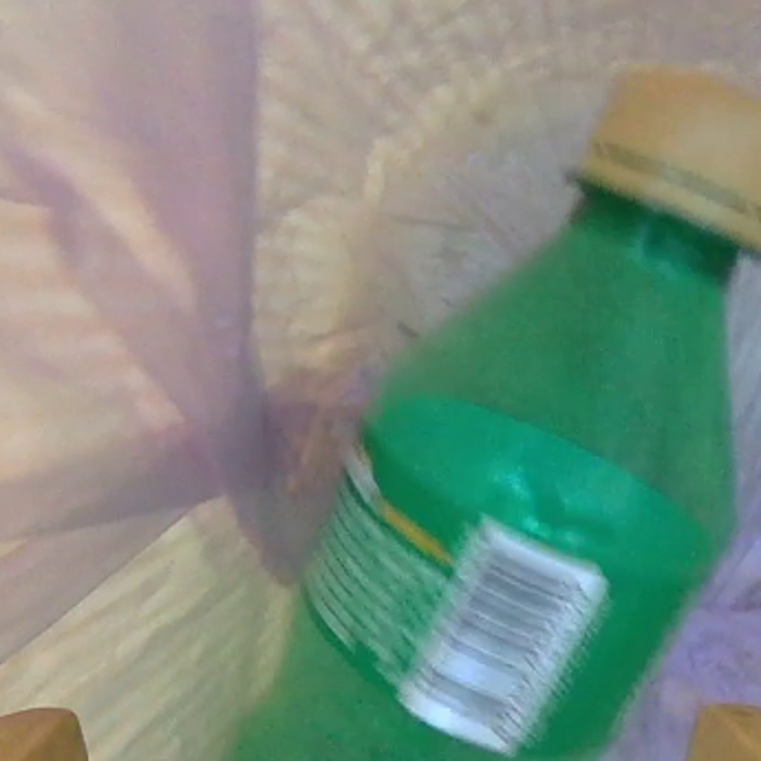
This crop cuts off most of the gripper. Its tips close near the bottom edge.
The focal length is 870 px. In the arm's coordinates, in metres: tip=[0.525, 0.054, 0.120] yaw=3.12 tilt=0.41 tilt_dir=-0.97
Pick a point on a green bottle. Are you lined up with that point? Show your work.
Green bottle: at (512, 570)
Where the gripper would land: (442, 639)
Offset right in the image ≈ 0.011 m
Offset up in the image ≈ 0.011 m
Image right, in the arm's axes = (cos(yaw), sin(yaw)) = (cos(3.12), sin(3.12)) = (-1.000, 0.022)
Image up, in the arm's axes = (-sin(yaw), cos(yaw)) = (-0.022, -1.000)
Move = offset right × image right + offset up × image up = 0.011 × (-1.000, 0.022) + 0.011 × (-0.022, -1.000) = (-0.011, -0.011) m
Goal = tip + move = (0.525, 0.054) + (-0.011, -0.011) = (0.514, 0.043) m
Distance to move = √((-0.011)² + (-0.011)²) = 0.016 m
Lined up (within 0.02 m)? 0.016 < 0.02, so yes
